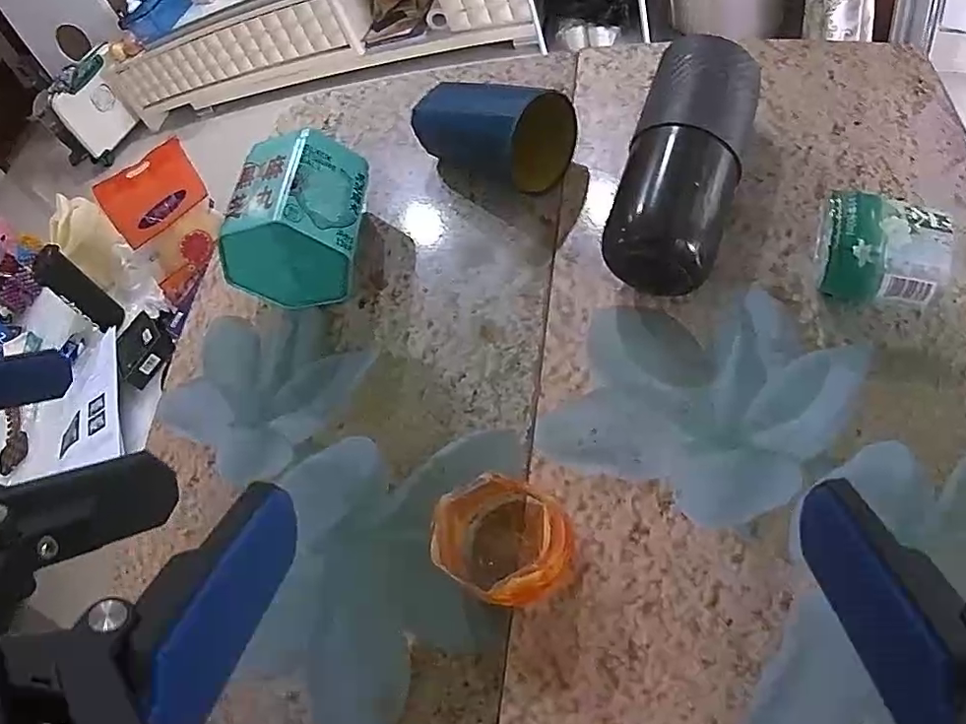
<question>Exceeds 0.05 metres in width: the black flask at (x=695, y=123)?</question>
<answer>Yes.</answer>
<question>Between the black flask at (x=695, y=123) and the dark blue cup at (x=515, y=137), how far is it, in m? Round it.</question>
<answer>Approx. 0.12 metres.</answer>
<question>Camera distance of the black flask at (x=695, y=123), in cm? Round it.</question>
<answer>Approx. 35 centimetres.</answer>
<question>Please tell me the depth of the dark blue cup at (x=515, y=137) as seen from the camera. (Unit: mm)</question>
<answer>Approx. 385 millimetres.</answer>
